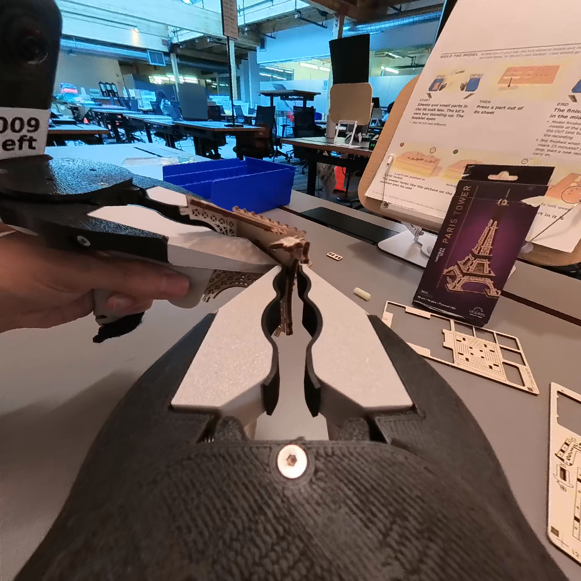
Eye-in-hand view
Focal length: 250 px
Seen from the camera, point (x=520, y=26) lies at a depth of 34 centimeters.
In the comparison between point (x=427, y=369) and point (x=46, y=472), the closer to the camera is point (x=427, y=369).
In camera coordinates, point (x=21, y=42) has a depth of 11 centimeters.
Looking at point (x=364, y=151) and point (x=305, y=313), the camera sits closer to point (x=305, y=313).
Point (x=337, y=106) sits 181 centimeters from the camera.
